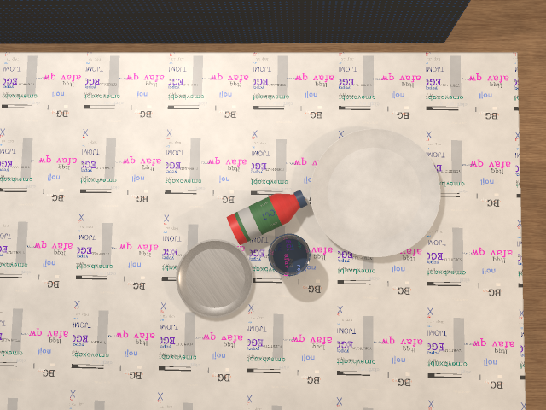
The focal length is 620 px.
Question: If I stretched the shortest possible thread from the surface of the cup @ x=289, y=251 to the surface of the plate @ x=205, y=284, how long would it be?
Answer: about 3.8 centimetres

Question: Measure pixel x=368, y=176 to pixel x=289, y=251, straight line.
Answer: about 19.5 centimetres

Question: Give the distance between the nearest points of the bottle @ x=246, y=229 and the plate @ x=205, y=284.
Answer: about 0.7 centimetres

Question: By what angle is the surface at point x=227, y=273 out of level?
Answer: about 0°

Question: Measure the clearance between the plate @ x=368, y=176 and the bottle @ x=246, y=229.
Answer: about 0.7 centimetres

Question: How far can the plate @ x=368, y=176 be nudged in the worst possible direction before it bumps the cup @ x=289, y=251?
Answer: about 3.9 centimetres

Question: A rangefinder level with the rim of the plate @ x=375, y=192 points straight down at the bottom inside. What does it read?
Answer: about 1.5 centimetres

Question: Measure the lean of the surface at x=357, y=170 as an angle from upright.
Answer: about 90°

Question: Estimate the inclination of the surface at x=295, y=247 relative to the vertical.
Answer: about 90°

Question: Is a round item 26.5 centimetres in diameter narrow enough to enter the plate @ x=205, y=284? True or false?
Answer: false

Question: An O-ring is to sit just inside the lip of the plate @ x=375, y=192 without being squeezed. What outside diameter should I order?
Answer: about 22.5 centimetres

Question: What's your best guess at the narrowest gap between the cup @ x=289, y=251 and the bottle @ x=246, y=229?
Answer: about 1.9 centimetres

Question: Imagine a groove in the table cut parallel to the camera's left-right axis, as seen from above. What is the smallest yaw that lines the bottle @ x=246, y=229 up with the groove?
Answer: about 25°

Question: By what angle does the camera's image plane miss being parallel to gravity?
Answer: about 83°

